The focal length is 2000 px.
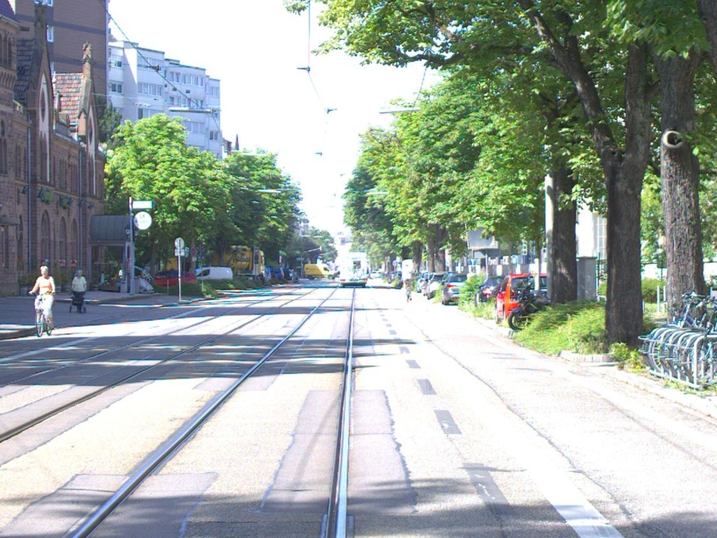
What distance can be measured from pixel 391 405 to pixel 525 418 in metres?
1.89

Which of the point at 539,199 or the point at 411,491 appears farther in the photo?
the point at 539,199

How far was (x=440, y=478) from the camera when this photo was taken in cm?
1406

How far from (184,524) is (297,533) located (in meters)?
0.76

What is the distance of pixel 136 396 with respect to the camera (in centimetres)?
2287

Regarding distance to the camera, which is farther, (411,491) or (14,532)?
(411,491)

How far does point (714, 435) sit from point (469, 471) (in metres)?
4.25

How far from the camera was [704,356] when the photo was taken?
24.7 meters

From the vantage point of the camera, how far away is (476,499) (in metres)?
13.0

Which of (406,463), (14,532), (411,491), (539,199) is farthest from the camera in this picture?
(539,199)

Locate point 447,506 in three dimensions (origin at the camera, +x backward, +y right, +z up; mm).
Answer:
(-12448, 553, -1470)

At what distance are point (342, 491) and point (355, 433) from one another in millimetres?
4846

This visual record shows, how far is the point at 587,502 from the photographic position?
12.8 meters

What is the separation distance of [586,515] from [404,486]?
1.79 m

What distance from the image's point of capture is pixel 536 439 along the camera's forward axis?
1742 cm

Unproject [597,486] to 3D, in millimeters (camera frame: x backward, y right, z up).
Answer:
(-13680, 1640, -1488)

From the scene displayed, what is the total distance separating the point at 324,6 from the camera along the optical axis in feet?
149

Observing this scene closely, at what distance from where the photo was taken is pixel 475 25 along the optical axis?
45.8 metres

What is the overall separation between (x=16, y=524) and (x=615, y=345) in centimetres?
2432

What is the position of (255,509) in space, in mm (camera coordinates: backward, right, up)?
(-12207, -630, -1459)

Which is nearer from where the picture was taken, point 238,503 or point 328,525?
point 328,525

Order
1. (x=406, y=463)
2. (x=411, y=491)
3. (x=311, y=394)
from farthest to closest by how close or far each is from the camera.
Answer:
1. (x=311, y=394)
2. (x=406, y=463)
3. (x=411, y=491)

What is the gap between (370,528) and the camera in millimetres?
11379
